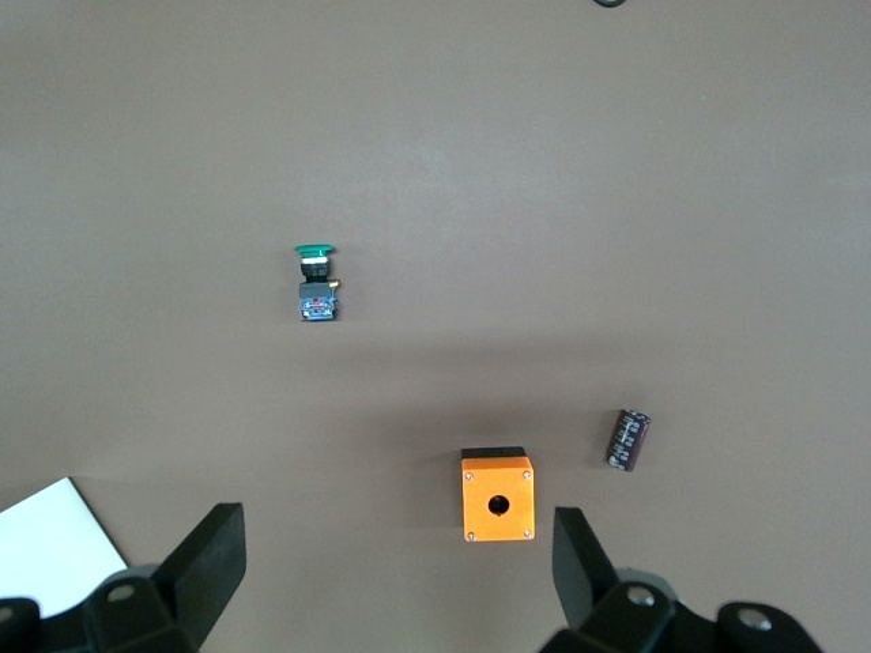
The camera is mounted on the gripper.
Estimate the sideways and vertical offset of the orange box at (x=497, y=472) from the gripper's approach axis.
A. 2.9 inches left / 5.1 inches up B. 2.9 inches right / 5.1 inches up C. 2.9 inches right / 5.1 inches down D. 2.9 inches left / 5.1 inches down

C

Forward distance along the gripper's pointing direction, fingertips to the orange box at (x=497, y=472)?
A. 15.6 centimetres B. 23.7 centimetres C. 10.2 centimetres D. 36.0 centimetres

D

